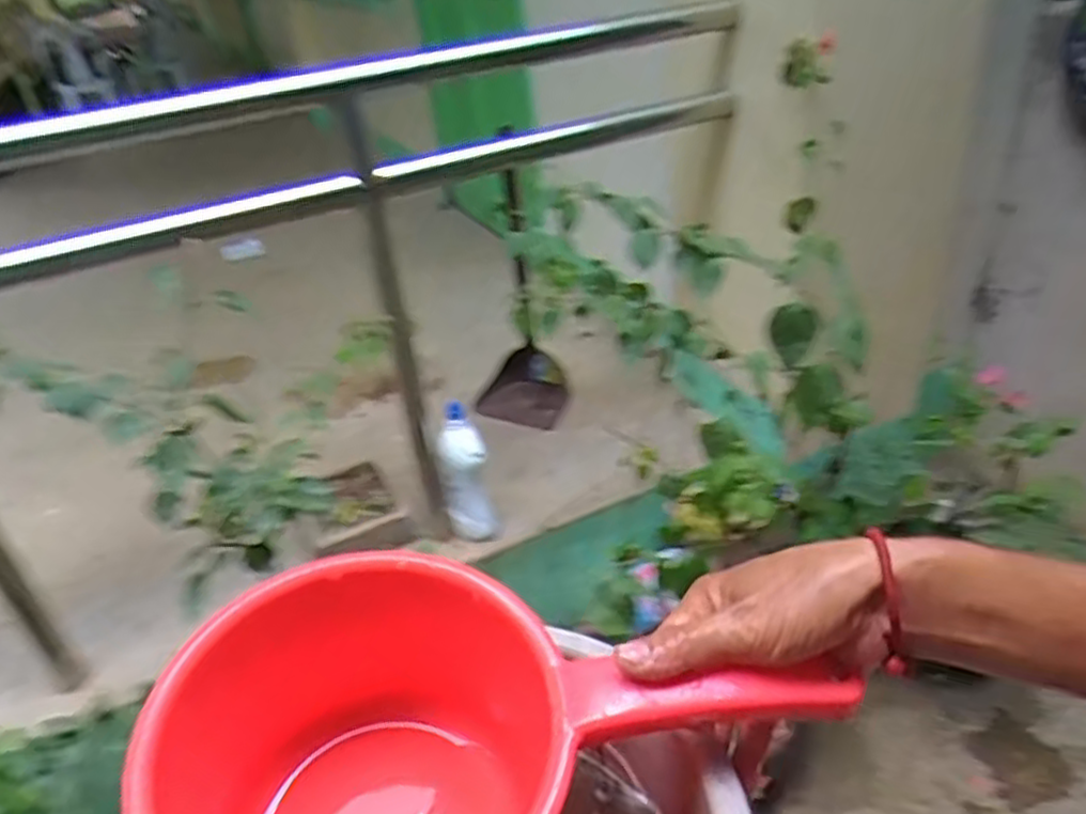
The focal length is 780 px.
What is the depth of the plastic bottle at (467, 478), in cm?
152.1
